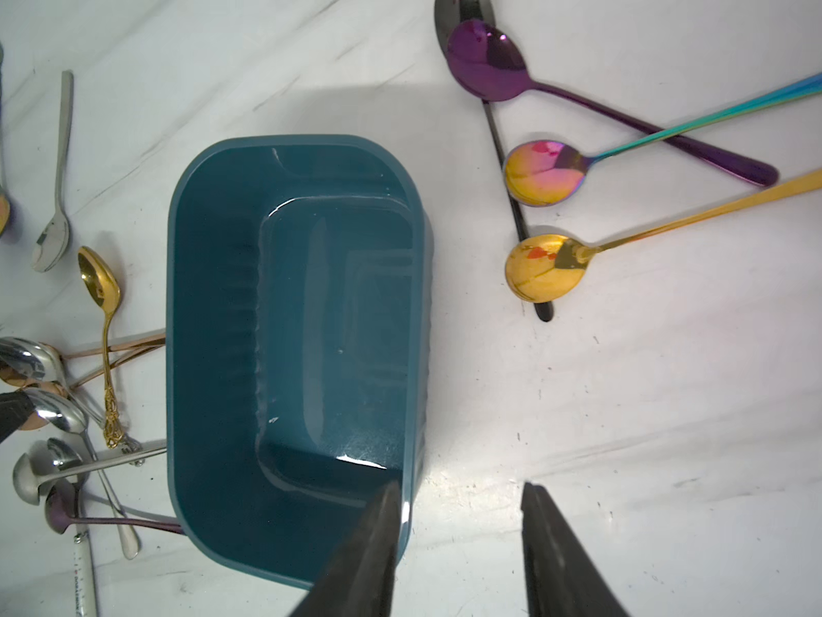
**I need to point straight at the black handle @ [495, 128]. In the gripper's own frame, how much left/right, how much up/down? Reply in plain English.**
The alignment correction needed for the black handle @ [495, 128] in the gripper frame is 22 mm right and 86 mm up.

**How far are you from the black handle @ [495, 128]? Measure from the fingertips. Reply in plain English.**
The black handle @ [495, 128] sits 214 mm from the gripper's fingertips.

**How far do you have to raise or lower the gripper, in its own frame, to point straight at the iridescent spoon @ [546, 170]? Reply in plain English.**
The TCP, moving up or down in the gripper frame to center on the iridescent spoon @ [546, 170], needs to go 64 mm up.

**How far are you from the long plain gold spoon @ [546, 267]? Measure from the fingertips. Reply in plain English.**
The long plain gold spoon @ [546, 267] sits 144 mm from the gripper's fingertips.

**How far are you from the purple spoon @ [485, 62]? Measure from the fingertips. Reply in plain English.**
The purple spoon @ [485, 62] sits 226 mm from the gripper's fingertips.

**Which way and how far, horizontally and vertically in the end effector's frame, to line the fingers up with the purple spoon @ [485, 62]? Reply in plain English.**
To line the gripper up with the purple spoon @ [485, 62] in its own frame, it should move 14 mm right and 120 mm up.

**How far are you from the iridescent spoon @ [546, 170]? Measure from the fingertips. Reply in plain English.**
The iridescent spoon @ [546, 170] sits 180 mm from the gripper's fingertips.

